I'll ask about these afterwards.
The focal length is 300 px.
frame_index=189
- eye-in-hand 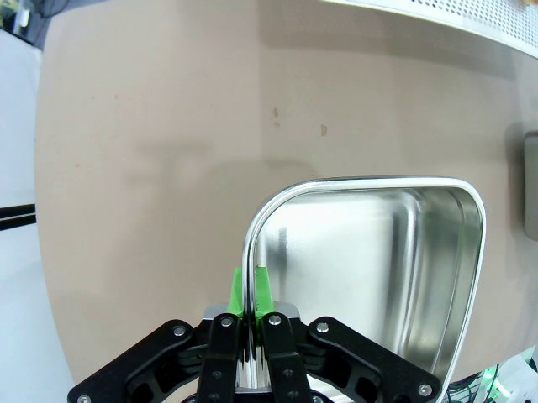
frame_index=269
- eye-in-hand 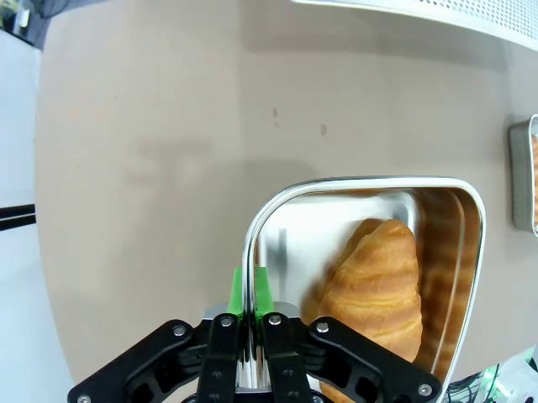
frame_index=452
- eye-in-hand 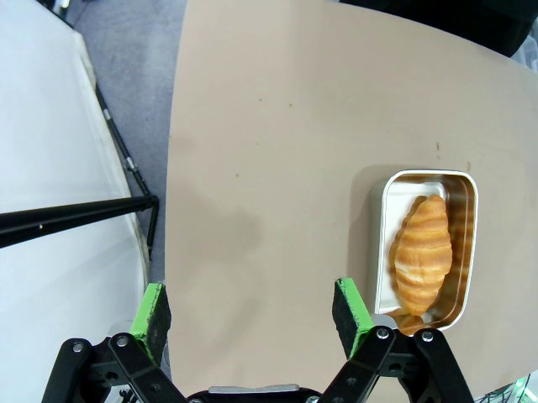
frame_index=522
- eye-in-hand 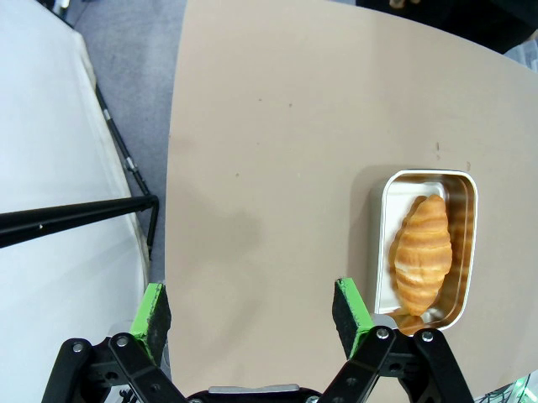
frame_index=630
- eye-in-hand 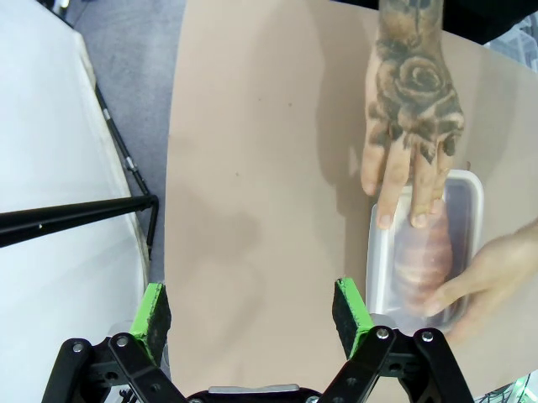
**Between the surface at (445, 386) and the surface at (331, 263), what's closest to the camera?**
It's the surface at (445, 386).

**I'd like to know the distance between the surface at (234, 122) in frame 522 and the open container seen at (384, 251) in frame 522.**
About 22.8cm apart.

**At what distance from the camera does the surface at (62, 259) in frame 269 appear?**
Somewhere near 33.2cm.

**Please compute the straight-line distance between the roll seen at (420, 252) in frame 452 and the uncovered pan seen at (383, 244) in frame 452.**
Roughly 4.6cm.

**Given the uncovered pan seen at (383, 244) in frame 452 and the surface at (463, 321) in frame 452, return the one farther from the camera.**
The surface at (463, 321) in frame 452, I'd say.

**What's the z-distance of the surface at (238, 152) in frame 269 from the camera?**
Estimated at 33.5cm.

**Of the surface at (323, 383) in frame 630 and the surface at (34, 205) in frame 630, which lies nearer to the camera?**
The nearer one is the surface at (323, 383) in frame 630.

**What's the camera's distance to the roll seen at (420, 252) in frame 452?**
30.7cm or so.

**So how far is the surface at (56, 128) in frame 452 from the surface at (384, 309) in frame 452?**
~99.1cm

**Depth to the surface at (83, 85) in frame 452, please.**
I'd estimate 100.9cm.

